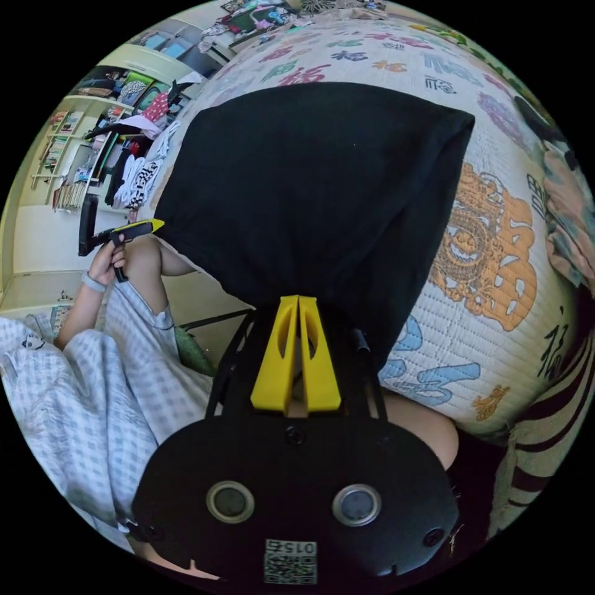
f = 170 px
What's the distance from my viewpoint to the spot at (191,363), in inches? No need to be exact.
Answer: Approximately 12 in.
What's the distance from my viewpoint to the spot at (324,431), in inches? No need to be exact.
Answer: Approximately 2 in.
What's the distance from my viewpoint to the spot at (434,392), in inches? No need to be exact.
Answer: Approximately 6 in.
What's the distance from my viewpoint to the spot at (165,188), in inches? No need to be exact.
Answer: Approximately 13 in.
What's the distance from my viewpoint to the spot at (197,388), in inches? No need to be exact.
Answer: Approximately 9 in.
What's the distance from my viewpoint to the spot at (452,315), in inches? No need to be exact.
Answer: Approximately 5 in.
